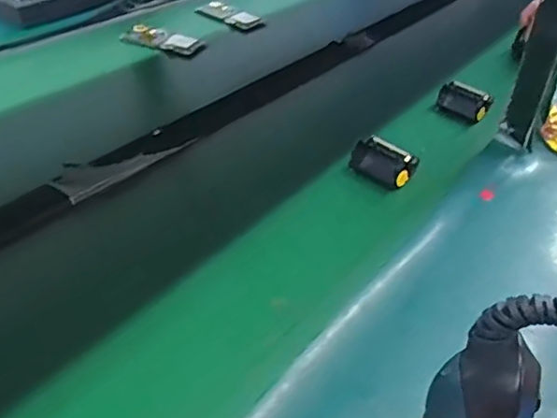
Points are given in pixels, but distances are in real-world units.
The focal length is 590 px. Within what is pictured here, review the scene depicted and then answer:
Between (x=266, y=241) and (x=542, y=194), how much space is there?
360mm

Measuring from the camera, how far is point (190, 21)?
1.079m

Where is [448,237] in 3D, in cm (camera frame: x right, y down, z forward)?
(18.2, 3.0, 61.2)

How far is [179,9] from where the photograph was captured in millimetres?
1090

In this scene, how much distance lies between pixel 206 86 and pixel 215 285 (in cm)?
61.2

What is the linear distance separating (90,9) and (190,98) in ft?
0.708

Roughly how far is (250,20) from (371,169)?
1.602 ft

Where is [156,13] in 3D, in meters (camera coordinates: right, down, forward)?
(-0.218, -0.354, 1.093)

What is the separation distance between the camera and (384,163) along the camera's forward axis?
2.265 feet

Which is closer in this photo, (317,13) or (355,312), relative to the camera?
(355,312)

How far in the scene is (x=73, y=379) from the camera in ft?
1.577

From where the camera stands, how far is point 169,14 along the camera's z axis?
3.567 ft

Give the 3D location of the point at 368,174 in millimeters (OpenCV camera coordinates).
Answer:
(109, -42, 698)

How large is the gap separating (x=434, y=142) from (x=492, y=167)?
0.084 m

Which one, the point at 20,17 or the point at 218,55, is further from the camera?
the point at 218,55

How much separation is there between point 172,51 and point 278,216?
1.438ft

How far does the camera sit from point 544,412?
1.481 ft

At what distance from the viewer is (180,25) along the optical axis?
107.7 cm

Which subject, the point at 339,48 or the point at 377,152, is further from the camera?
the point at 339,48

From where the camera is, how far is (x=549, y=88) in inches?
27.75

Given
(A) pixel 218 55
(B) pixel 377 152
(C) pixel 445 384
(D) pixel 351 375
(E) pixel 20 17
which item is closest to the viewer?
(C) pixel 445 384

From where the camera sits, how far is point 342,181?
2.276 feet

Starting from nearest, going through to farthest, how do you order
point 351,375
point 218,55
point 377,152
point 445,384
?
point 445,384 < point 351,375 < point 377,152 < point 218,55
